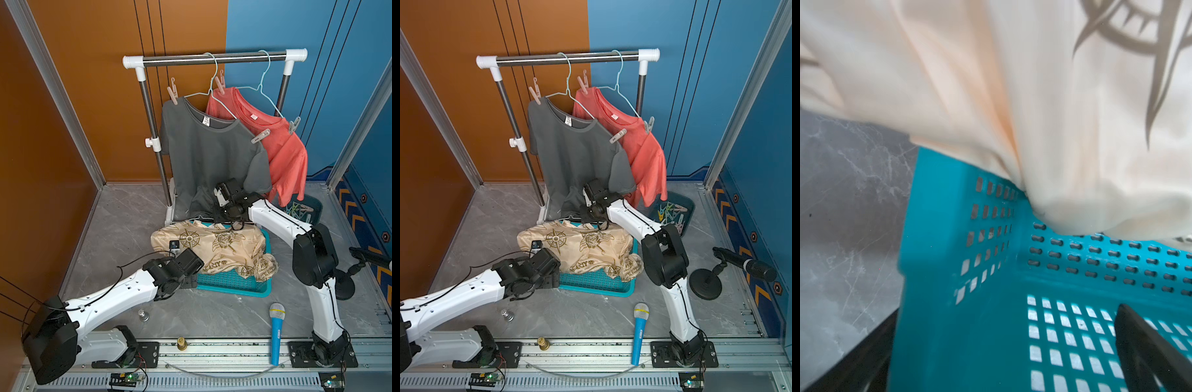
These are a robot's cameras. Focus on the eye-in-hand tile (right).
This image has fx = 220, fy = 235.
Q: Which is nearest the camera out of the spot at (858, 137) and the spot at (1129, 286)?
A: the spot at (1129, 286)
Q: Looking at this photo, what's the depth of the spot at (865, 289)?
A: about 18.3 cm
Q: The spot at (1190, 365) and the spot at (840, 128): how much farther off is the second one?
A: about 13.1 cm
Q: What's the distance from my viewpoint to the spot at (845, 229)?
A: about 18.7 cm
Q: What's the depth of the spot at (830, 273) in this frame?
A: about 18.6 cm
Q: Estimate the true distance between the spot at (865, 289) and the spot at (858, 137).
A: about 11.4 cm
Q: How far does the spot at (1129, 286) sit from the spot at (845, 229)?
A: about 22.5 cm
